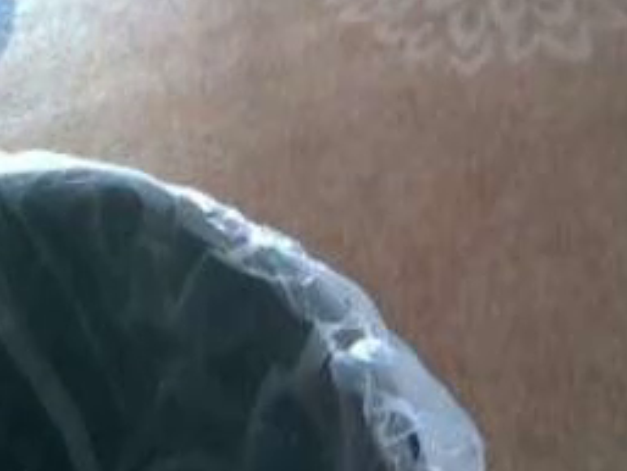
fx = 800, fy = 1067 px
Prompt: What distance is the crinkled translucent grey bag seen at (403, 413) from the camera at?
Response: About 20.9 cm.

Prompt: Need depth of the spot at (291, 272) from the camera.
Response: About 23.4 cm.

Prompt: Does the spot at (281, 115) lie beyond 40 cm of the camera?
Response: Yes.

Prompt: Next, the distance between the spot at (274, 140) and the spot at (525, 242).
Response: About 25.1 cm.

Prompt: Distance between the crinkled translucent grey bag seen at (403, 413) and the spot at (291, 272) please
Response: About 4.8 cm.

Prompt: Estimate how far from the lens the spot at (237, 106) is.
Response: About 77.5 cm.

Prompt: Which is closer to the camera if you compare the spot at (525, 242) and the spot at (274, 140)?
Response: The spot at (525, 242).

